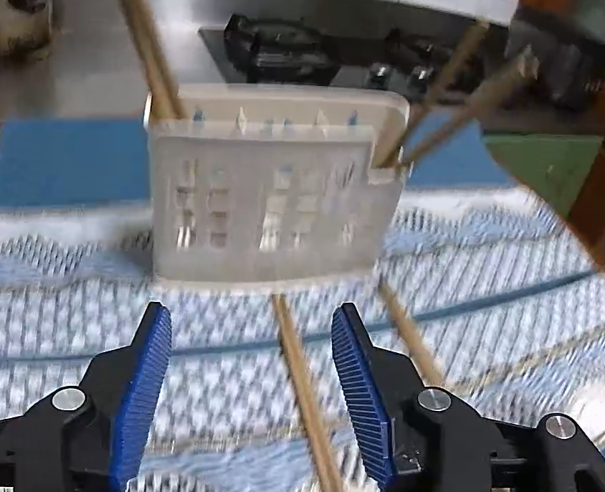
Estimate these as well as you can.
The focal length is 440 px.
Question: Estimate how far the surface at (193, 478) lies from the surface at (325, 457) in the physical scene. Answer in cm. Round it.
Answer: 8cm

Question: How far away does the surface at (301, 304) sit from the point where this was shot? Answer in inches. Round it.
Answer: Around 14in.

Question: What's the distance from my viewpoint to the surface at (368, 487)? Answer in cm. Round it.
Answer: That's 25cm.

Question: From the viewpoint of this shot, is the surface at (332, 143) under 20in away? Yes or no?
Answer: Yes

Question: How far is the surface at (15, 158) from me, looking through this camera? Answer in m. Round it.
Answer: Close to 0.42m.

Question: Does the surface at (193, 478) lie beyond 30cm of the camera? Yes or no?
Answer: No

